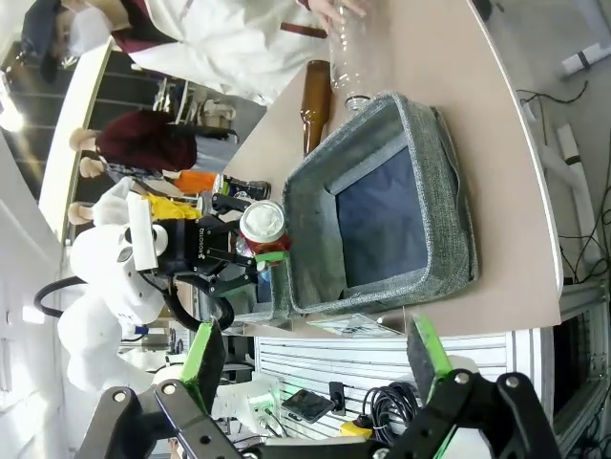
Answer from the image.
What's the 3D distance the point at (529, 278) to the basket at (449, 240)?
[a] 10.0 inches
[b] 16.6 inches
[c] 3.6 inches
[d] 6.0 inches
c
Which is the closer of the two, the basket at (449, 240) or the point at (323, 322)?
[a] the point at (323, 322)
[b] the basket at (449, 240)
b
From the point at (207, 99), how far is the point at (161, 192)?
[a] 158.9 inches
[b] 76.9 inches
b
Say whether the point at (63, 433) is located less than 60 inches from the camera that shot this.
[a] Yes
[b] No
b
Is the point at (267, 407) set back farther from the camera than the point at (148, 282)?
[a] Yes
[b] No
a
